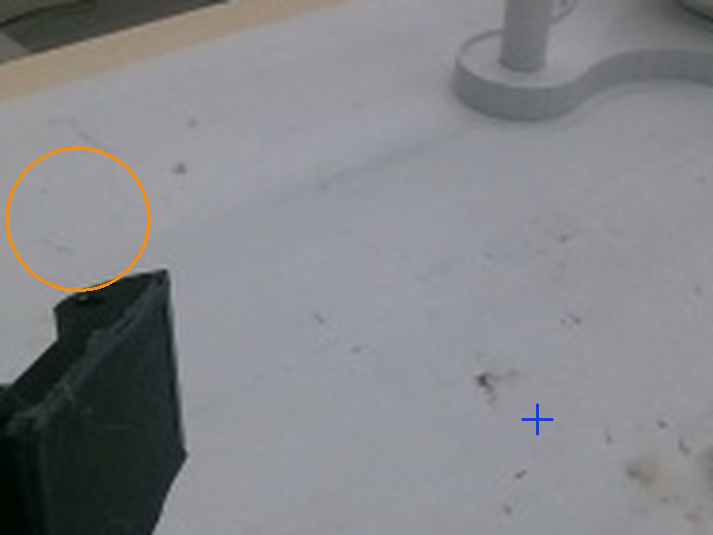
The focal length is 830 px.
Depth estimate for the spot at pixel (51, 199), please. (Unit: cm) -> 31.5
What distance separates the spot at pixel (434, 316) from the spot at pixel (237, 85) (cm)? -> 16.9
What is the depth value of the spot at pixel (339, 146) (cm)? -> 33.9
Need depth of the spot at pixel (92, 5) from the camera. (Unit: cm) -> 195.7
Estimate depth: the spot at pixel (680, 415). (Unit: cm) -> 23.1
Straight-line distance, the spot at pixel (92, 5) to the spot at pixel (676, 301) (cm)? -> 193.4
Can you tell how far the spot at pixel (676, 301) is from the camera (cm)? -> 26.6
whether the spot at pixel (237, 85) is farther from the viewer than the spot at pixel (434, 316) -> yes
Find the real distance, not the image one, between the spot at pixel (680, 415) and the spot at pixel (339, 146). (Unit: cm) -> 17.3
